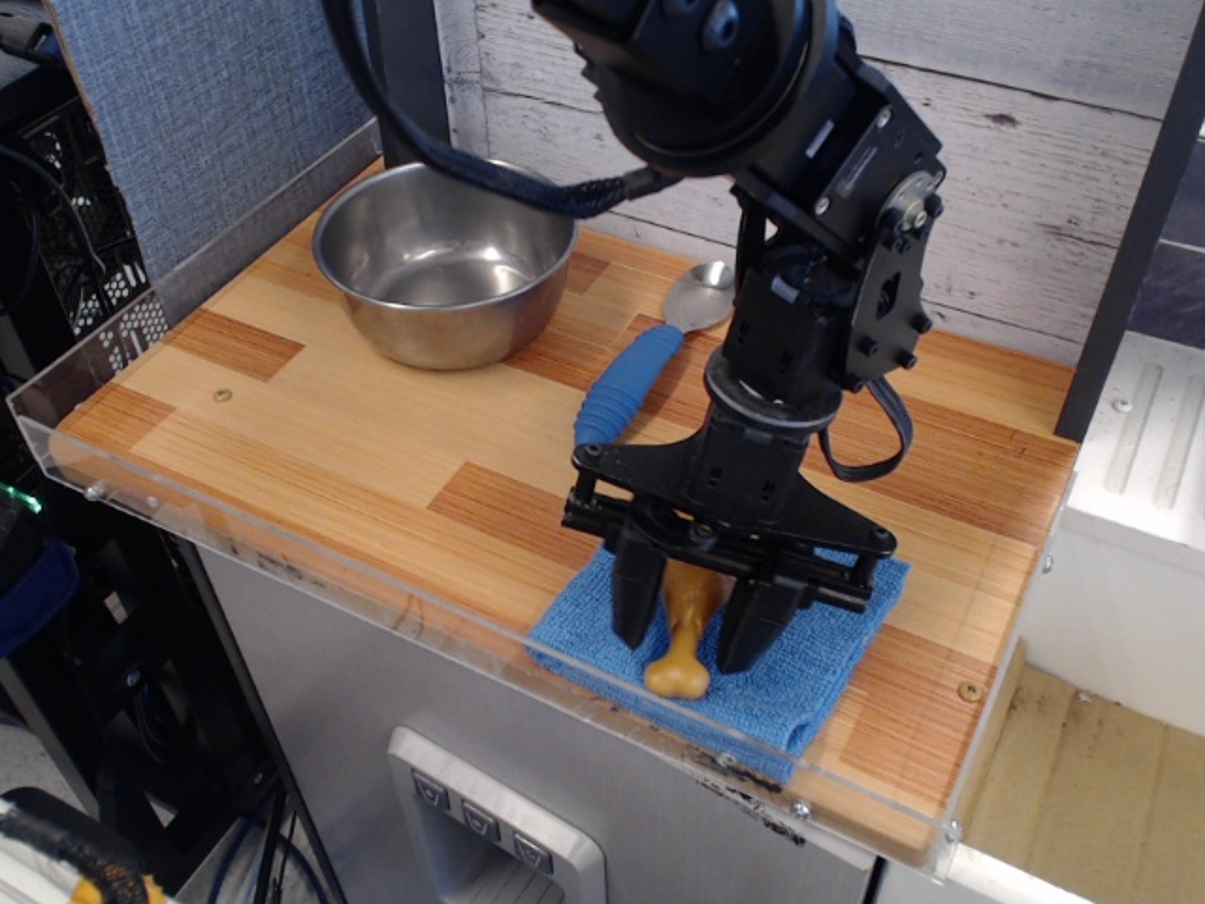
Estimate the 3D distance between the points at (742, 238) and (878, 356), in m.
0.05
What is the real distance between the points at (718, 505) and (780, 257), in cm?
7.8
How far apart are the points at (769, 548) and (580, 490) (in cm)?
6.4
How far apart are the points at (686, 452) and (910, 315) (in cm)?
8.9
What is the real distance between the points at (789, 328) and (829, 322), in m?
0.01
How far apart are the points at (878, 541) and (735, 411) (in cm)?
7.3
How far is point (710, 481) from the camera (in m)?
0.34
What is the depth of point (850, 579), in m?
0.36
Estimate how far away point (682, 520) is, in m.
0.37
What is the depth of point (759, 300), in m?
0.31
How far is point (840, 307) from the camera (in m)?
0.30
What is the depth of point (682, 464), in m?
0.36
